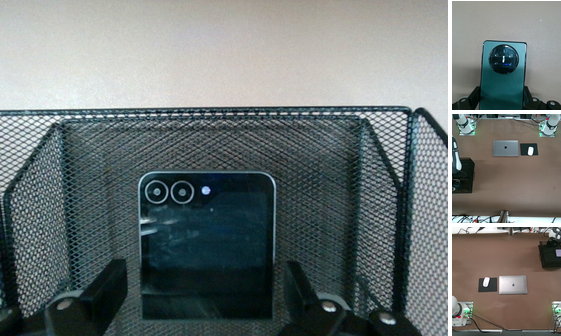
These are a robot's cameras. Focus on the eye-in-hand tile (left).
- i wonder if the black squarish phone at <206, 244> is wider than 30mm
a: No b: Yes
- b
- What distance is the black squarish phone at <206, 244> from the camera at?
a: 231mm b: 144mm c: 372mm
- b
